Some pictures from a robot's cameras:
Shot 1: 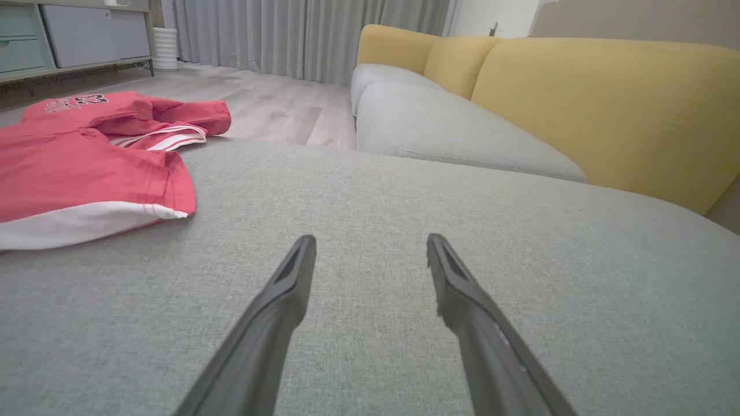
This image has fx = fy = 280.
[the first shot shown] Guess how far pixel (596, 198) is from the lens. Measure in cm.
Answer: 42.5 cm.
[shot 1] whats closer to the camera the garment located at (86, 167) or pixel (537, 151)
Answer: The garment located at (86, 167).
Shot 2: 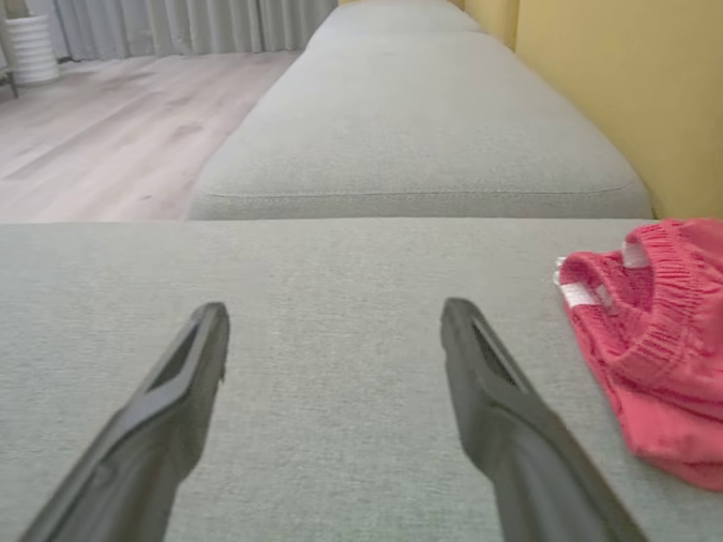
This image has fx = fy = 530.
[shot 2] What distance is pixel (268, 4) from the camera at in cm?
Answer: 345.9 cm.
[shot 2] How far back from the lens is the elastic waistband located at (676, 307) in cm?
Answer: 24.1 cm.
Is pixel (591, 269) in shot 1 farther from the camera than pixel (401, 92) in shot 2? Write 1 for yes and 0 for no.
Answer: 0
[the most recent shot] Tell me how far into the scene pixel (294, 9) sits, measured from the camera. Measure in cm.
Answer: 346.6 cm.
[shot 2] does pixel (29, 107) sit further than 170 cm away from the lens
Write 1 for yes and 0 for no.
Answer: 1
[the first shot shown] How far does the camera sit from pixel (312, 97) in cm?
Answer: 253.8 cm.
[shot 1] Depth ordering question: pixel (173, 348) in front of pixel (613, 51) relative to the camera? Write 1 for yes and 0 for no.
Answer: 1
